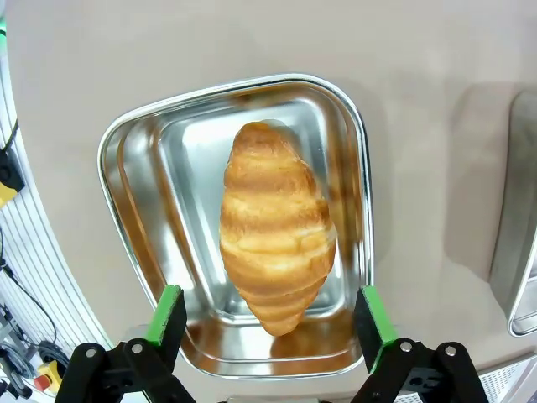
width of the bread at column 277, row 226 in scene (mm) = 64
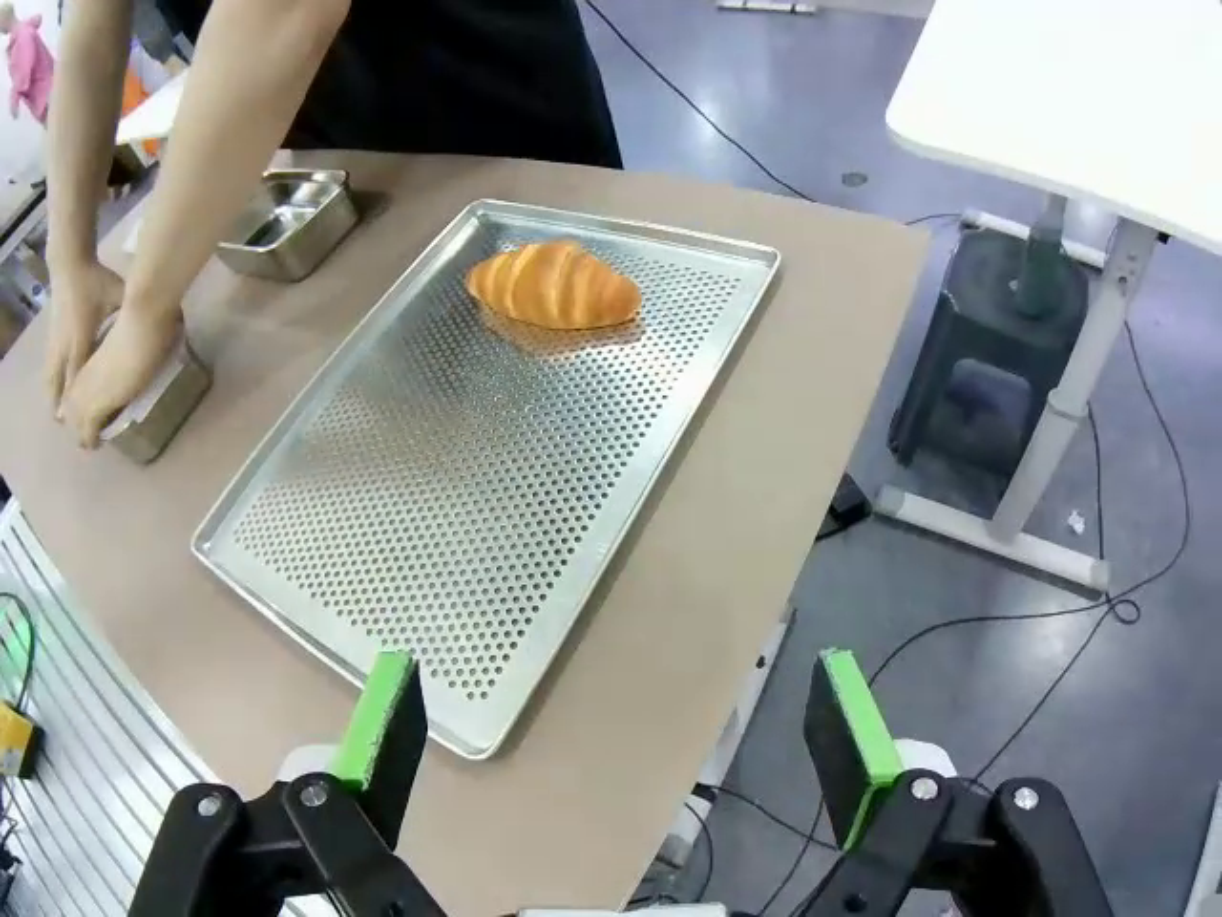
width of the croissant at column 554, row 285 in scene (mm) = 64
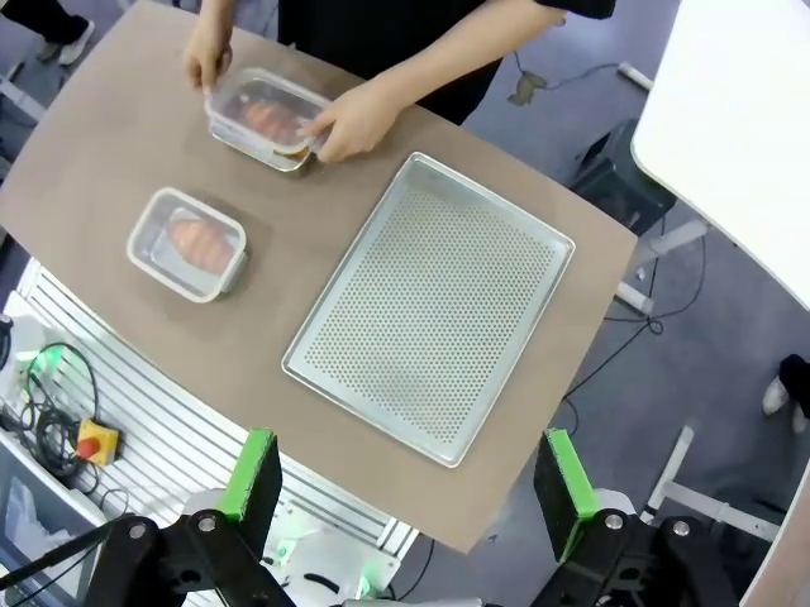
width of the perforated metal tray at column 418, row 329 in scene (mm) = 307
